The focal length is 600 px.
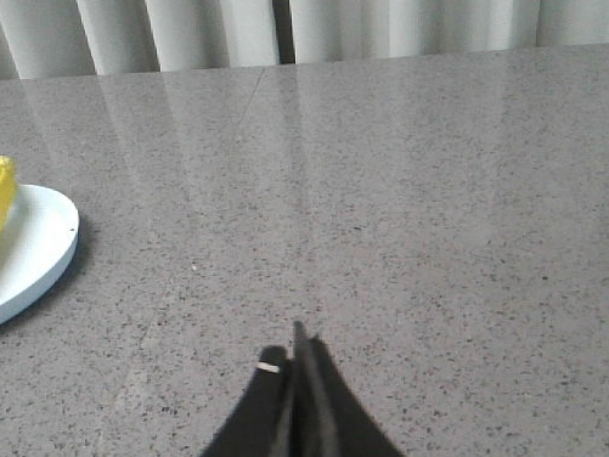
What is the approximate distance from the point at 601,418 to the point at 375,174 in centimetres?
25.8

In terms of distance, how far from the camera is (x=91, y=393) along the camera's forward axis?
1.051ft

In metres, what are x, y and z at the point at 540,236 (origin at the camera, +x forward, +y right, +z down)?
(0.403, 0.156, 0.005)

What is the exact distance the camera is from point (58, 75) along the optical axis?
78.8cm

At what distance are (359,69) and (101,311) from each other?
0.448 meters

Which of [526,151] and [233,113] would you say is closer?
[526,151]

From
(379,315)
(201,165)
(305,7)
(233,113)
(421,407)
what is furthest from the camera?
(305,7)

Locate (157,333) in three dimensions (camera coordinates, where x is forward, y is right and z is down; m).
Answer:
(0.355, -0.088, 0.063)

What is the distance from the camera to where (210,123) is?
2.007ft

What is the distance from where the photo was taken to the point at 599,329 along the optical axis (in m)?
0.329

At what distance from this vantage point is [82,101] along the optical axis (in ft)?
2.290

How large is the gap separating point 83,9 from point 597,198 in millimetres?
606

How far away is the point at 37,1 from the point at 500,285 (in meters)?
0.659

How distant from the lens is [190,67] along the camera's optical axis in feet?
2.492

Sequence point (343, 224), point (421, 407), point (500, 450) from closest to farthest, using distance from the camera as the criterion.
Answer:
point (500, 450), point (421, 407), point (343, 224)

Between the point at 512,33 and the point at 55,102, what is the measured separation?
1.766 ft

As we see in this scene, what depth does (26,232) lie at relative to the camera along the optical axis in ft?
1.512

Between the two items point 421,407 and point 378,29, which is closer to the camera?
point 421,407

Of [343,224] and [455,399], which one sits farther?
[343,224]

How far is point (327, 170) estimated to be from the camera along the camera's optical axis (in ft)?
1.653

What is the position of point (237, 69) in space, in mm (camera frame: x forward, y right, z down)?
(741, -83, -197)

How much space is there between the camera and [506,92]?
0.605 metres

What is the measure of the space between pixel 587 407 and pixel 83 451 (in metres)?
0.241
